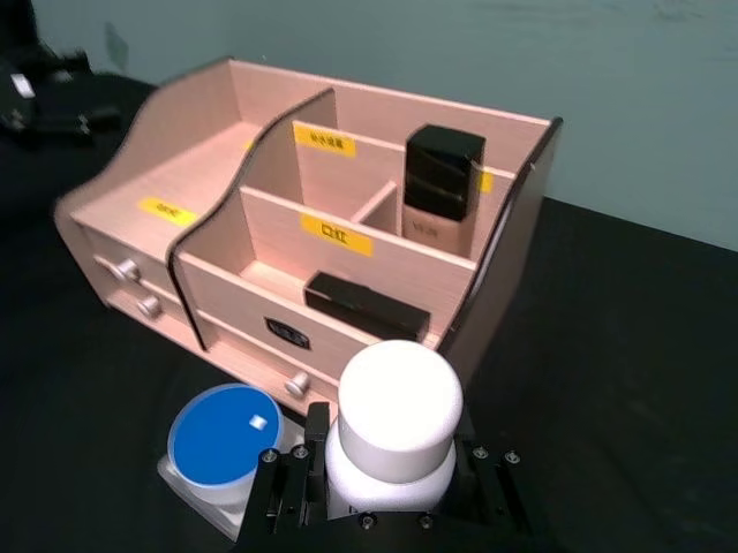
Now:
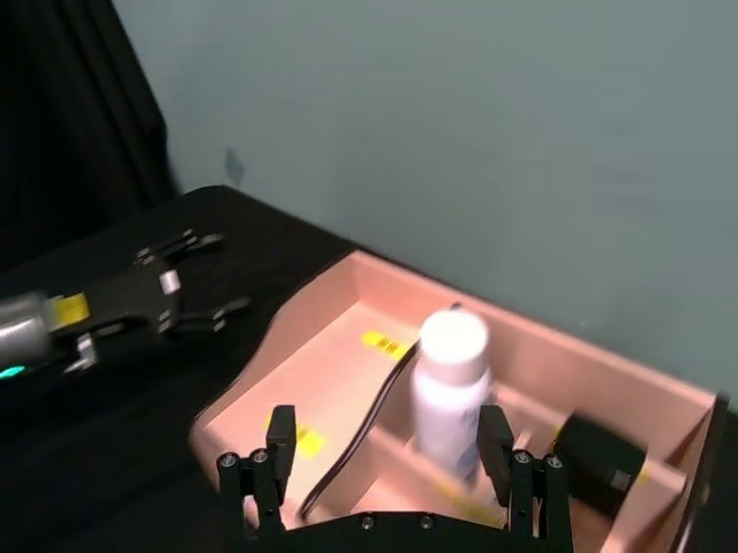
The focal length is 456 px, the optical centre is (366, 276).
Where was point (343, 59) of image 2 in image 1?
out of view
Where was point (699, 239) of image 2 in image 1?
[555, 35]
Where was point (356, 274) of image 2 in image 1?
[235, 86]
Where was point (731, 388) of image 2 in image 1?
[588, 190]
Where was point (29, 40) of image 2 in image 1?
out of view
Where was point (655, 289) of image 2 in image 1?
[523, 99]
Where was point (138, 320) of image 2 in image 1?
out of view
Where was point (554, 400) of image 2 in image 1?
hidden
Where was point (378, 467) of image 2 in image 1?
[256, 235]
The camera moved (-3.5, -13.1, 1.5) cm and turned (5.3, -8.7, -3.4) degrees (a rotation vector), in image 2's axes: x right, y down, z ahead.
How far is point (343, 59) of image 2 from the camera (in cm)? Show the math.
Same point in image 1: out of view, so can't triangulate
Depth ≈ 51.3 cm
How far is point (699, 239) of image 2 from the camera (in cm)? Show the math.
Same point in image 1: (555, 35)
Lens distortion: small
With the camera's turn undone = (555, 35) rotated by (-5.3, 8.7, 3.4) degrees = (645, 84)
Shift in y = 84 - 239 = -155 px
Pixels from centre = 84 - 276 = -192 px
Depth = (focal length * move down - pixels from centre * move ahead) / shift = (456 * (-13.1) - (-192) * 1.5) / (-155) = (-5973.6 - (-288)) / (-155) = -5685.6 / (-155) = 36.7 cm
